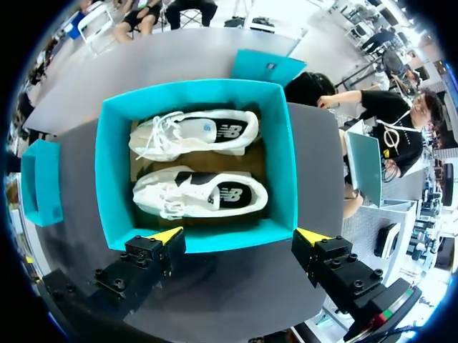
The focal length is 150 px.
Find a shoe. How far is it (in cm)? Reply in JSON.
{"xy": [172, 193], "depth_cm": 25.7}
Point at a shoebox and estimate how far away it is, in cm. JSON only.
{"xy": [274, 224], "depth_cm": 31.8}
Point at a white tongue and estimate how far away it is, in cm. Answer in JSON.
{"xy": [201, 128], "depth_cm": 28.0}
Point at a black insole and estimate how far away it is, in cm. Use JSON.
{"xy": [236, 196], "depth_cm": 32.2}
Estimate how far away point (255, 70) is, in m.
0.77
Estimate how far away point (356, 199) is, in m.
0.71
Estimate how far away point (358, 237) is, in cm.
148.0
